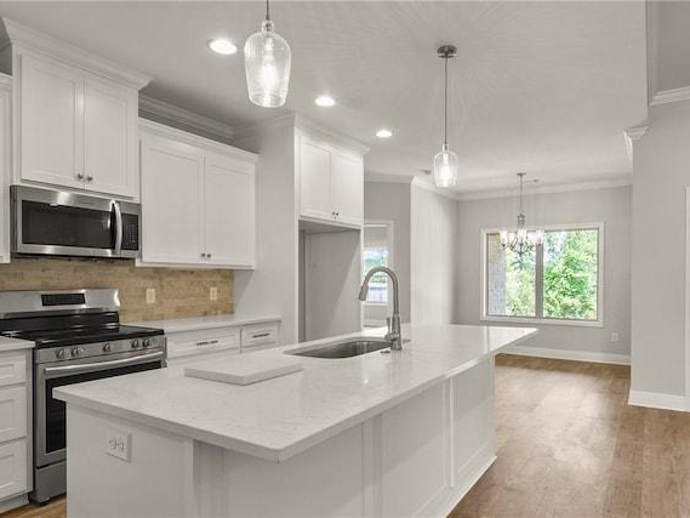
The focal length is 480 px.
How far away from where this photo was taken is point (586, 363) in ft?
21.5

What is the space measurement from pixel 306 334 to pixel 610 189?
4796mm

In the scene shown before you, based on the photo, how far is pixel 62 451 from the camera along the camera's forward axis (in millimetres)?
2639

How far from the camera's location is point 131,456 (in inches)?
54.0

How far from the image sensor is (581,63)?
9.83ft

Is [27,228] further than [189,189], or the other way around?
[189,189]

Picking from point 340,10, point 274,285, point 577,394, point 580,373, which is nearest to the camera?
point 340,10

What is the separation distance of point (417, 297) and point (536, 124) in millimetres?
3014

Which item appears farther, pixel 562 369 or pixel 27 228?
pixel 562 369

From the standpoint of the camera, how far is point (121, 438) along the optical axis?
1396mm

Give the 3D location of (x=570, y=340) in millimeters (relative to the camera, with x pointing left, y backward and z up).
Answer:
(-3314, -6916, -1192)

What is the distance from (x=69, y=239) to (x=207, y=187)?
1114 millimetres

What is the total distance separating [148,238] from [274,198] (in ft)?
3.65

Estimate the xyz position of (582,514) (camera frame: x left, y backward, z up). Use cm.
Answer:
(-122, -241, -131)

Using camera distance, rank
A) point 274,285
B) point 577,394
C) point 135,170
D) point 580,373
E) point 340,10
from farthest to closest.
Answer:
point 580,373
point 577,394
point 274,285
point 135,170
point 340,10

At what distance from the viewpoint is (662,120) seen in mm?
4170

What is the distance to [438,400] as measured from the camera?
2.31 metres

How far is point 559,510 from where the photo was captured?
246 cm

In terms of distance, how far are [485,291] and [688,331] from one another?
370 centimetres

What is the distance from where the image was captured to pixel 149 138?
3328mm

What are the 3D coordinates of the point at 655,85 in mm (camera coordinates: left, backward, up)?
(-2547, -3839, 1423)

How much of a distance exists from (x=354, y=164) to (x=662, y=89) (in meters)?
2.77

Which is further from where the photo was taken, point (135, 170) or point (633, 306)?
point (633, 306)
